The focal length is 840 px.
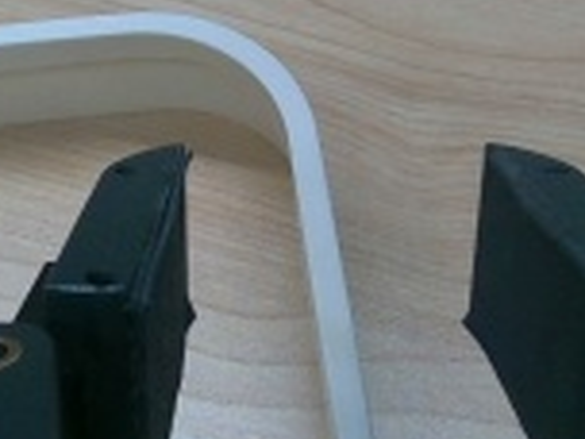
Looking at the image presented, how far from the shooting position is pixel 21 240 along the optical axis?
0.614ft

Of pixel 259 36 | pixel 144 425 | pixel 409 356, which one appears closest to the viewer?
pixel 144 425

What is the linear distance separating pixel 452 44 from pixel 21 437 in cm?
17.7

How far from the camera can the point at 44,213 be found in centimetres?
19.1

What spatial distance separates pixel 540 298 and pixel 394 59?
0.447ft

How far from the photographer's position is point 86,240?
0.081m

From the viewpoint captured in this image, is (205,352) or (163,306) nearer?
(163,306)

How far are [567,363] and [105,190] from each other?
1.99 inches

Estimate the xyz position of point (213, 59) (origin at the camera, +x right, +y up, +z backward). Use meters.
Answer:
(-0.017, 0.035, -0.178)

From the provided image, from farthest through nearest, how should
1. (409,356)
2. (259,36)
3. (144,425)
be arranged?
(259,36)
(409,356)
(144,425)

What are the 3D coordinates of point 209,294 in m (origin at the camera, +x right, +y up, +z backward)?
(-0.018, -0.016, -0.180)

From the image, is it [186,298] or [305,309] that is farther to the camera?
[305,309]

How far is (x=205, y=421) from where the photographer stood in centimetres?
16.7

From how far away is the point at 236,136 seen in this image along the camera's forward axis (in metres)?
0.201

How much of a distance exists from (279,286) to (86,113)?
2.64 inches

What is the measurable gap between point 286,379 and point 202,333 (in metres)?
0.020

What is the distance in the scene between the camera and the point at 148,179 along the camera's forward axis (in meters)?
0.095

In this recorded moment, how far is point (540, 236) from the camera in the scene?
8.4 cm

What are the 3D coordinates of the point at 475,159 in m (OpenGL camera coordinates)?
(0.043, 0.014, -0.197)

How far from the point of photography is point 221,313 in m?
0.178

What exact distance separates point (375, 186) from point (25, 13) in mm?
109

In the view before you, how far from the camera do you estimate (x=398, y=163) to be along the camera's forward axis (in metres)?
0.196
